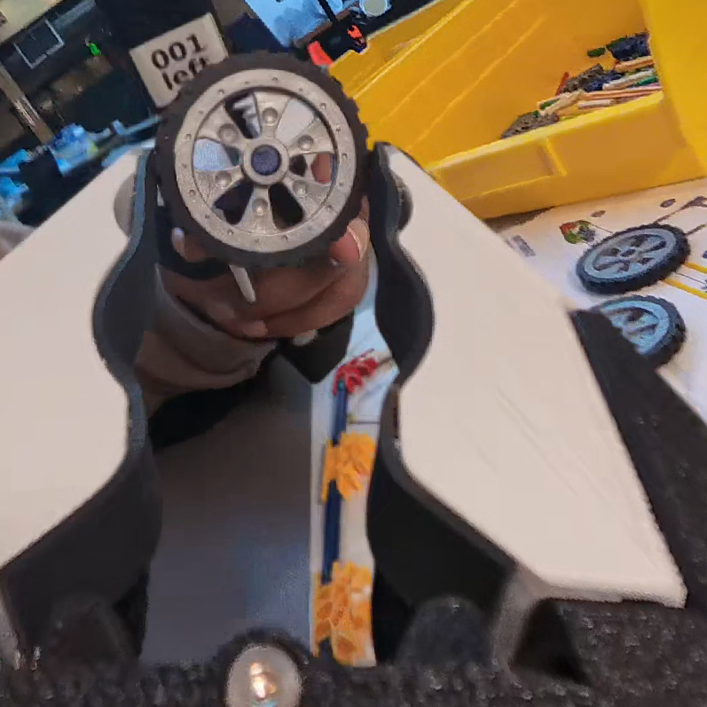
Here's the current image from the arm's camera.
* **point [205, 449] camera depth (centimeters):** 40.8
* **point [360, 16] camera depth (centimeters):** 262.8
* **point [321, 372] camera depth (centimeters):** 31.4
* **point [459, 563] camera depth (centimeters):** 7.4
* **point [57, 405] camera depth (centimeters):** 7.8
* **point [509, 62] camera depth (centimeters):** 55.9
